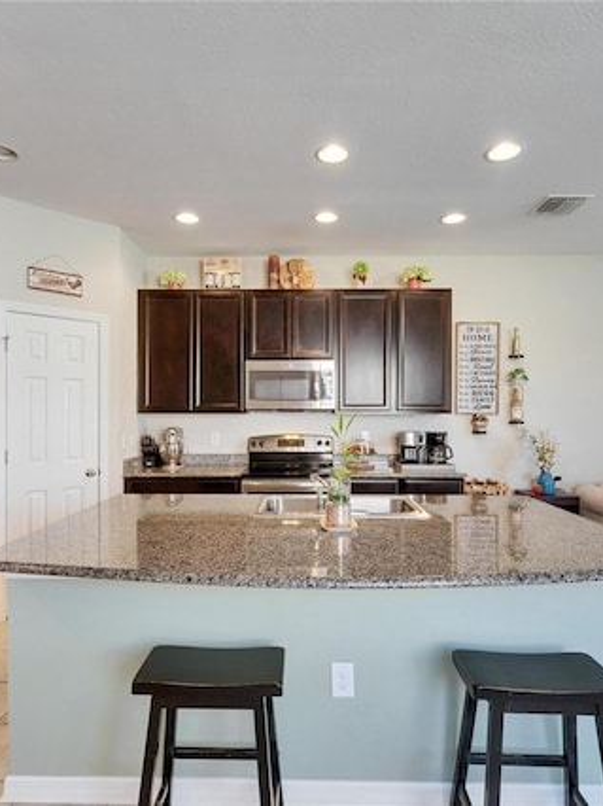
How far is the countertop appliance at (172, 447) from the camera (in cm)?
462.9
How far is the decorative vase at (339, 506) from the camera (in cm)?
216.6
